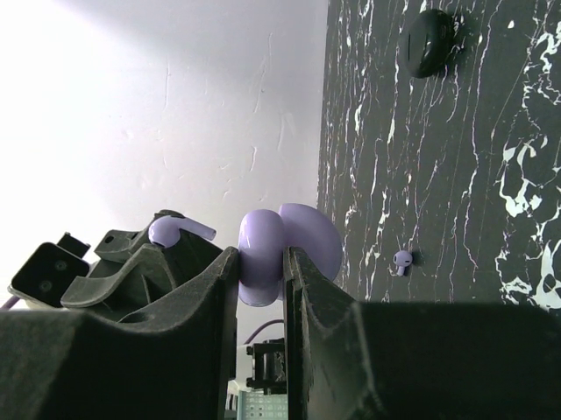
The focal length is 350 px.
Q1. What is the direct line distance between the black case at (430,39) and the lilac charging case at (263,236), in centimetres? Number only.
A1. 20.9

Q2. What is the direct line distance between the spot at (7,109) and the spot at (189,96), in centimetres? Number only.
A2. 36.7

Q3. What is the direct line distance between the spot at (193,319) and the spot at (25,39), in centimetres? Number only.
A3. 84.2

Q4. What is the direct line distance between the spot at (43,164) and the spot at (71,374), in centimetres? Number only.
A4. 85.8

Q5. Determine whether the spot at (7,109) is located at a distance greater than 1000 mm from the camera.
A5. No.

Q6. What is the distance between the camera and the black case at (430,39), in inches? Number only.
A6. 9.8

